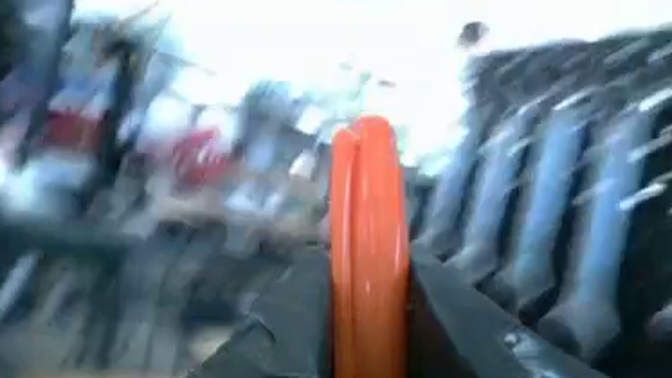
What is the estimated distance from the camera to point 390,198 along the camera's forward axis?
94mm

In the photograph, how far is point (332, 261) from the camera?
0.09m

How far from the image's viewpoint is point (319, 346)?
0.237 ft

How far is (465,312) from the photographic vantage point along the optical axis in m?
0.08

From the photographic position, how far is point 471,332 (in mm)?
73

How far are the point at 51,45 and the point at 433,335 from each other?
0.91m

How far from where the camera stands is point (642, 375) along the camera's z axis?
268 mm

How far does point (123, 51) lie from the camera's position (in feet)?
4.47

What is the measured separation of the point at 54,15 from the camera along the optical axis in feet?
2.76

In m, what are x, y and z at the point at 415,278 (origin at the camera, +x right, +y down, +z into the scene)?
(0.012, 0.014, 0.091)

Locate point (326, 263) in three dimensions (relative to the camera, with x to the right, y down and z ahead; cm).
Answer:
(-0.2, 1.2, 9.6)

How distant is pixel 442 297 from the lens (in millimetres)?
83

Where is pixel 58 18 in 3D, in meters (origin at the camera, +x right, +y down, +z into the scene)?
(-0.411, -0.252, 0.841)
